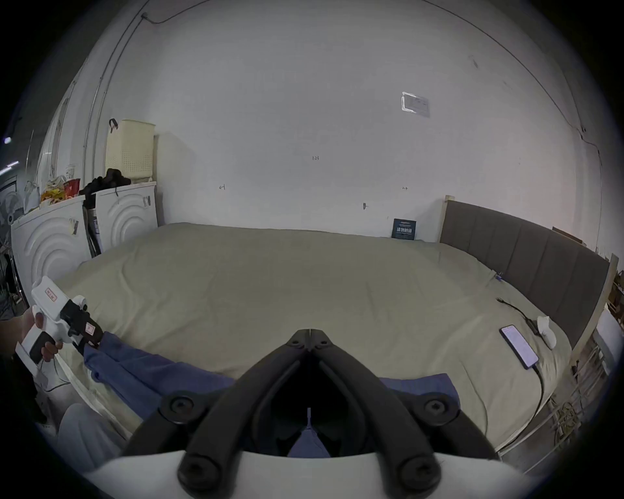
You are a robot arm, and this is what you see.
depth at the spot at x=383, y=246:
912 mm
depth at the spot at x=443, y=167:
1023 mm
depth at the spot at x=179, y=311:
355 mm
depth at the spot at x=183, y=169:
1118 mm
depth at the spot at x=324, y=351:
81 mm
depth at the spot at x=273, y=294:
474 mm
